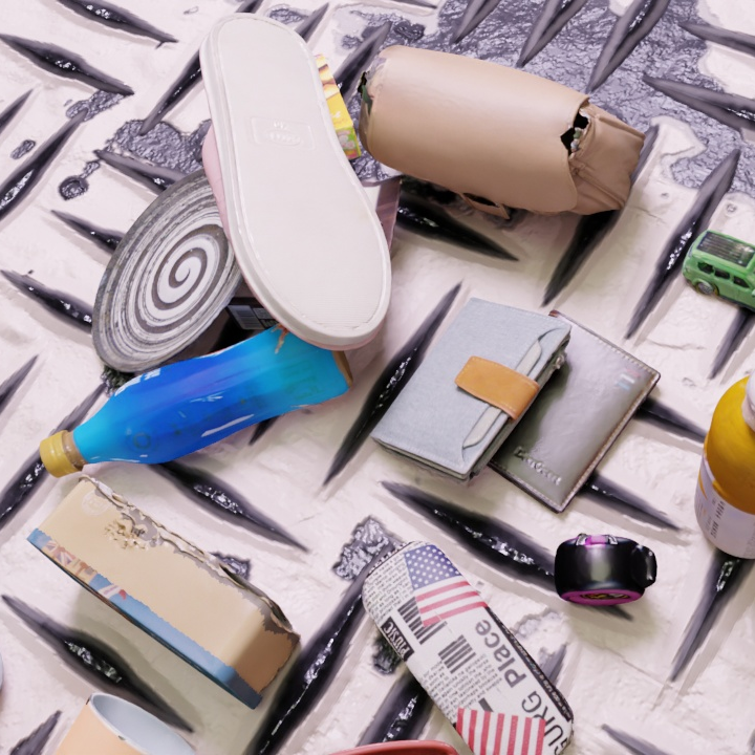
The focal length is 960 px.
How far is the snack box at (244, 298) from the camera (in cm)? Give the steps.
Opposite edges: (231, 317), (401, 188)
Physical size ≈ 16.2 cm
Size in the image = √((401 - 231)² + (317 - 188)²) = 213 px
Distance = focal length · physical size / size in the image = 960 · 16.2 / 213 = 73.0 cm
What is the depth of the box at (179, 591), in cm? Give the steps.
Opposite edges: (57, 505), (281, 669)
Physical size ≈ 17.6 cm
Size in the image = √((281 - 57)² + (669 - 505)²) = 278 px
Distance = focal length · physical size / size in the image = 960 · 17.6 / 278 = 60.8 cm
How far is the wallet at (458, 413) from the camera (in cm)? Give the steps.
Opposite edges: (526, 310), (421, 464)
Physical size ≈ 12.7 cm
Size in the image = √((526 - 421)² + (464 - 310)²) = 186 px
Distance = focal length · physical size / size in the image = 960 · 12.7 / 186 = 65.5 cm
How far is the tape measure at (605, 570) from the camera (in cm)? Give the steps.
Opposite edges: (554, 570), (657, 570)
Physical size ≈ 6.4 cm
Size in the image = 657 - 554 = 103 px
Distance = focal length · physical size / size in the image = 960 · 6.4 / 103 = 59.7 cm
